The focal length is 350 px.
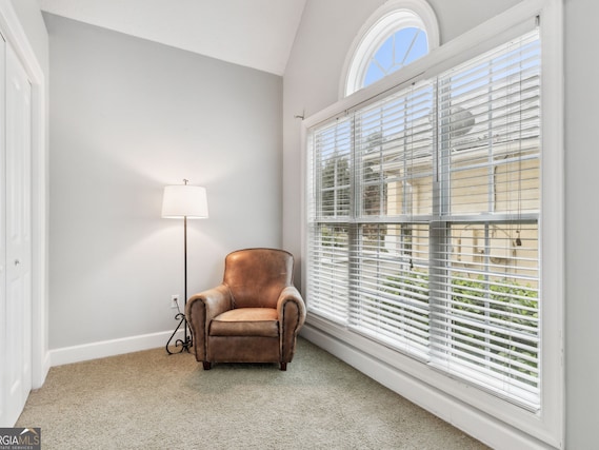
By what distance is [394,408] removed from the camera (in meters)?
2.05

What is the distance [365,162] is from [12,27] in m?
2.17

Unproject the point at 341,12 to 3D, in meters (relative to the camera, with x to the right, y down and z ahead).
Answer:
(0.35, -1.74, 2.81)

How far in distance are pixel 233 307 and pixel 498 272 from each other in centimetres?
214

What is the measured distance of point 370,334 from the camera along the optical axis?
248 cm

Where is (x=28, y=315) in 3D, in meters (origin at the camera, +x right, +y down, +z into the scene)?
(-1.77, 0.59, 2.32)

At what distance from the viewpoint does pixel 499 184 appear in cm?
167

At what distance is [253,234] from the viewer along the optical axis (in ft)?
11.9

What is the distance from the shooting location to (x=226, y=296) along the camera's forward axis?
9.77 ft

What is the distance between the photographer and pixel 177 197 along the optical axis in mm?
2884

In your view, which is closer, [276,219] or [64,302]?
[64,302]

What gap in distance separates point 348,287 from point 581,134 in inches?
71.1

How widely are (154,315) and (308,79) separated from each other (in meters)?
2.61

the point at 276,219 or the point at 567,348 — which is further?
the point at 276,219

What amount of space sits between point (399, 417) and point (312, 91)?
2.72 m

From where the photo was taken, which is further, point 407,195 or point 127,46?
point 127,46

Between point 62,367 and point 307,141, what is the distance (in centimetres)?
273

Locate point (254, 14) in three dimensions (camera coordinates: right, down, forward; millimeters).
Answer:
(-424, -1988, 3276)

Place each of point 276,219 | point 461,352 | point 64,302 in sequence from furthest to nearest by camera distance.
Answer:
point 276,219 > point 64,302 > point 461,352

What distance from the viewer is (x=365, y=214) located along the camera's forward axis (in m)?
2.60

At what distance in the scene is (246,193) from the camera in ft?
11.8

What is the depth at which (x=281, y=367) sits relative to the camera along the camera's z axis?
2.60 m

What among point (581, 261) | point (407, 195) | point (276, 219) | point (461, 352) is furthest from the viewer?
point (276, 219)
